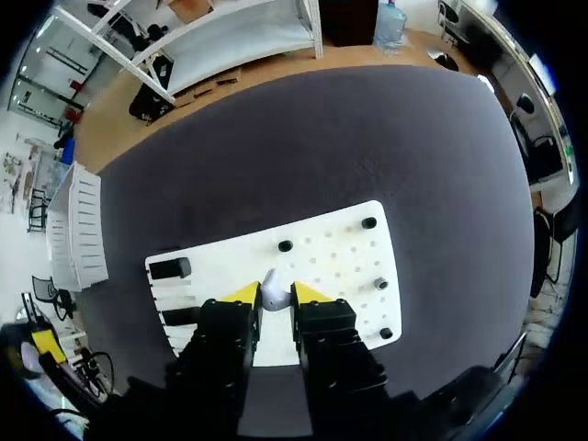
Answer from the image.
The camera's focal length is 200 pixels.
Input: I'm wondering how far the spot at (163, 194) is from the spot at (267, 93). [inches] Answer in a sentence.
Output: That's roughly 7.5 inches.
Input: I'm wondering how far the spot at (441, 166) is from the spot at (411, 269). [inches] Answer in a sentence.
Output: That's roughly 4.9 inches.
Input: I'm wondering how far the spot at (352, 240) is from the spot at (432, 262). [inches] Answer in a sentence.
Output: That's roughly 4.0 inches.
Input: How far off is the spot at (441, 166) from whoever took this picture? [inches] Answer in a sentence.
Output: Its depth is about 6.5 inches.
